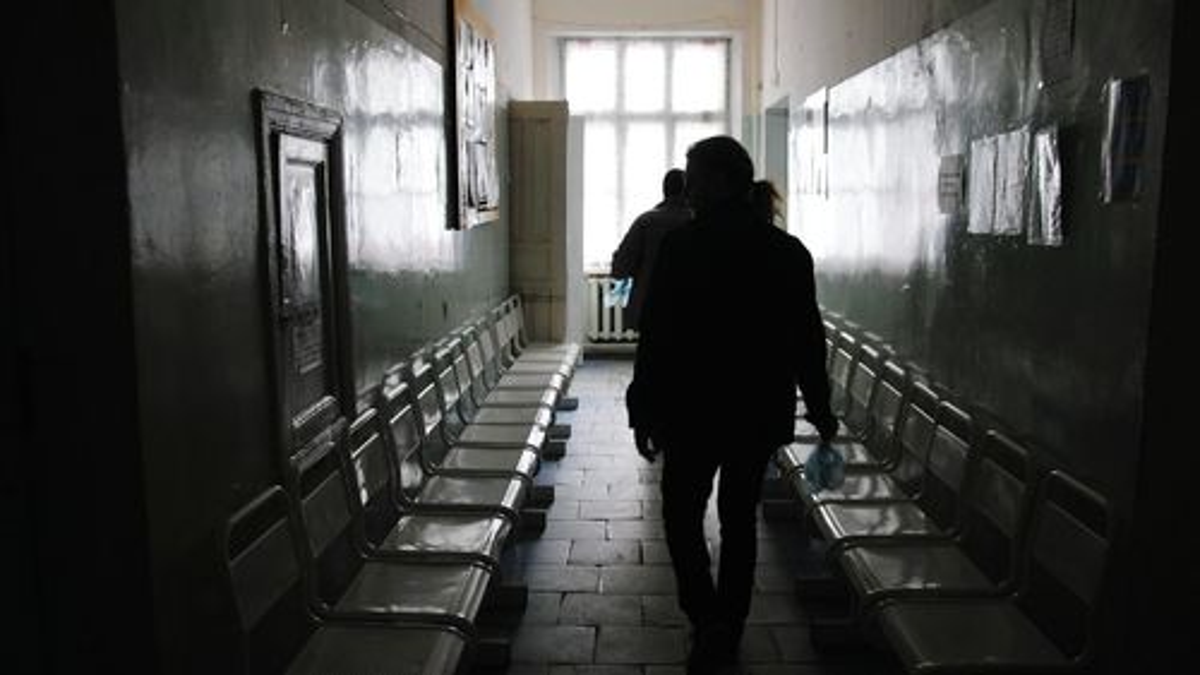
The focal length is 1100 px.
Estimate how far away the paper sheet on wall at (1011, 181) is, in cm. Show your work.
Opposite edges: (1013, 129), (1008, 235)
Actual size ~ 28.9 cm
Apparent size = sqrt((1013 - 1008)**2 + (235 - 129)**2) = 106 px
Depth = focal length * actual size / apparent size = 1100 * 28.9 / 106 = 299.9 cm
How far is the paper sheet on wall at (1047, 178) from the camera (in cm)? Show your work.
Opposite edges: (1045, 127), (1045, 245)
Actual size ~ 29.0 cm
Apparent size = 245 - 127 = 118 px
Depth = focal length * actual size / apparent size = 1100 * 29.0 / 118 = 270.3 cm
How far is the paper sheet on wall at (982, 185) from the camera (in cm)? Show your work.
Opposite edges: (983, 136), (979, 234)
Actual size ~ 28.9 cm
Apparent size = sqrt((983 - 979)**2 + (234 - 136)**2) = 98 px
Depth = focal length * actual size / apparent size = 1100 * 28.9 / 98 = 324.4 cm
